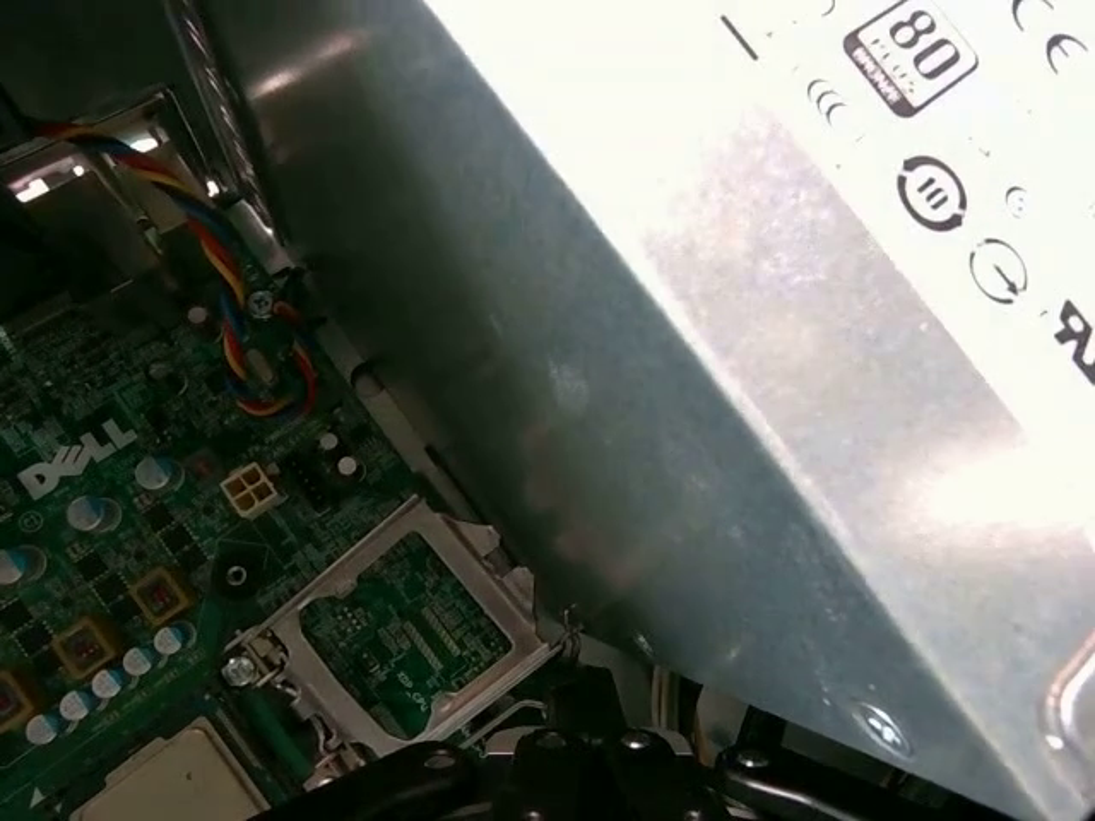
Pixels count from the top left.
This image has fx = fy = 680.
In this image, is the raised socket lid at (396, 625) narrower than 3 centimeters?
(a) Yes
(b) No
b
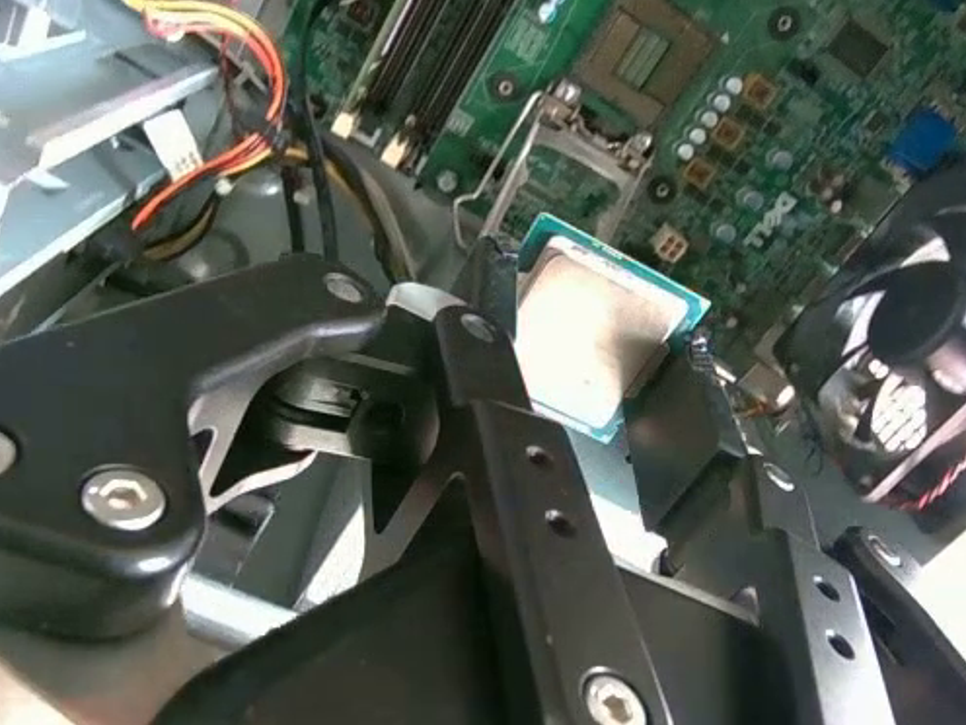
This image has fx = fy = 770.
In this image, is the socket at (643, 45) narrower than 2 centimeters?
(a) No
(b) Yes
a
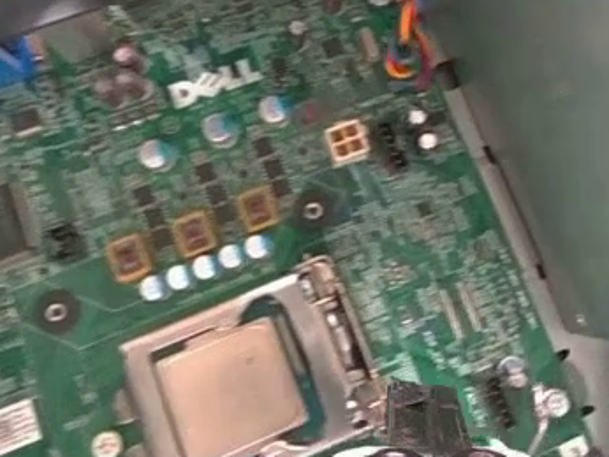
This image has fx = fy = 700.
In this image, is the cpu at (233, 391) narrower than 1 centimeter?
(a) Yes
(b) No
b
